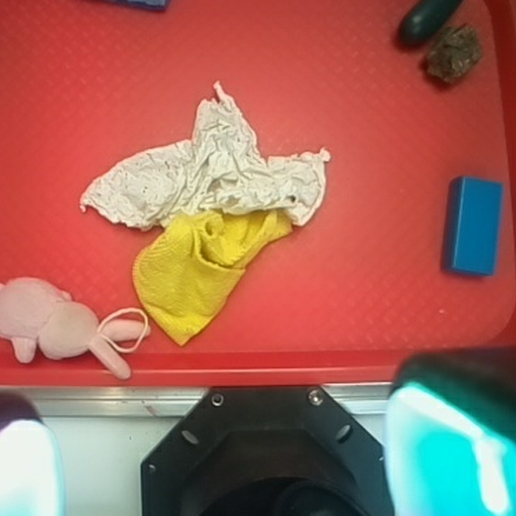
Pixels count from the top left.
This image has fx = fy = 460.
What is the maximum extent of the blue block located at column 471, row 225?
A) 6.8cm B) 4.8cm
A)
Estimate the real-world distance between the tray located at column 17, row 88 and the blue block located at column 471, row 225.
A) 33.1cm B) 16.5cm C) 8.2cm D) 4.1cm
A)
